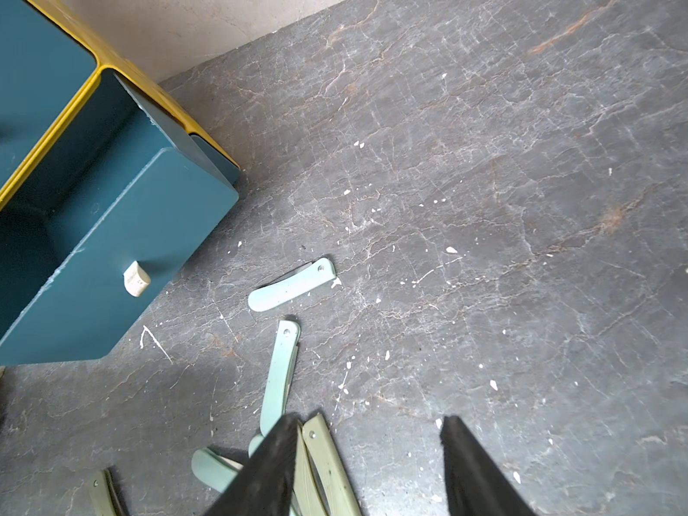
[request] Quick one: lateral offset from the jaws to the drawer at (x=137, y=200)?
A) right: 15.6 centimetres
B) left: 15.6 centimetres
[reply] B) left: 15.6 centimetres
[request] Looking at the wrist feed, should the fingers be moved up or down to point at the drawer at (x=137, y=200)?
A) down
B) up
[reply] B) up
